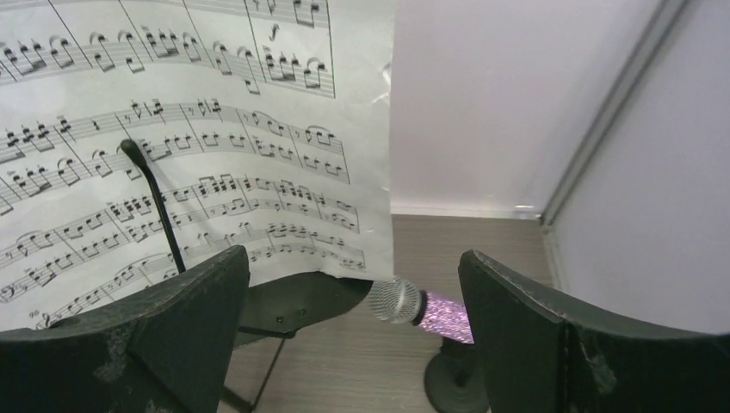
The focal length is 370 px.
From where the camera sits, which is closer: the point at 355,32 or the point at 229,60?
the point at 355,32

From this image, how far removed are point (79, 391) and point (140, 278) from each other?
0.151 metres

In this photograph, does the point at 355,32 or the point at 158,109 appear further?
the point at 158,109

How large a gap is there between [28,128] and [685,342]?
188 mm

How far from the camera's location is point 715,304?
392 millimetres

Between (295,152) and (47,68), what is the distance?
85 mm

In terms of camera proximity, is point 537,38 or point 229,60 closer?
point 229,60

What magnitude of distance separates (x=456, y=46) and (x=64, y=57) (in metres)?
0.524

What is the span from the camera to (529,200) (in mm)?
788

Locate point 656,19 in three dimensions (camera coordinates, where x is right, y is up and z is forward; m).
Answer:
(0.387, 0.251, 0.482)

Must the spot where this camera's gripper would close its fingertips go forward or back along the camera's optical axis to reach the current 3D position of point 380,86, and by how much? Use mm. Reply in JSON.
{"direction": "back", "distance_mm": 50}

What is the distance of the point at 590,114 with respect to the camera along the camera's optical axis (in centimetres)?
61.3

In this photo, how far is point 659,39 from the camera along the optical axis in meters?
0.488

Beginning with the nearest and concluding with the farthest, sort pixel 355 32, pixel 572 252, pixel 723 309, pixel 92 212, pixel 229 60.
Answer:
pixel 355 32 < pixel 229 60 < pixel 92 212 < pixel 723 309 < pixel 572 252

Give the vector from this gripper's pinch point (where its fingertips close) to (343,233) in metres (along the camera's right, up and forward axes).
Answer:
(-0.005, 0.007, 0.034)

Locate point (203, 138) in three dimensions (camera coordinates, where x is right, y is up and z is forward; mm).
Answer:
(-64, 29, 151)

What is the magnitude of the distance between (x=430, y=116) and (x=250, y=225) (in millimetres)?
510

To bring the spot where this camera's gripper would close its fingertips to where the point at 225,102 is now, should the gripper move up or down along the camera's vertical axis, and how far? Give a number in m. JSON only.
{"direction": "up", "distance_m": 0.057}

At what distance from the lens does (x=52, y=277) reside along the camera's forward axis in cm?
16.8

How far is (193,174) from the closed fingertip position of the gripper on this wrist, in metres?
0.081

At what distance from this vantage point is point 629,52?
1.732 feet

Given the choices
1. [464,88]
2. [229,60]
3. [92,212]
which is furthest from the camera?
[464,88]

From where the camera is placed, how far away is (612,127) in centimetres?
59.3

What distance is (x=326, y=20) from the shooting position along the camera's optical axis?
0.091 meters

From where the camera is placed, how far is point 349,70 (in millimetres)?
98

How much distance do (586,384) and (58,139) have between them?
18.0 cm

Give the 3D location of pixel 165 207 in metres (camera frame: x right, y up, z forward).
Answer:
(-0.084, 0.001, 0.159)
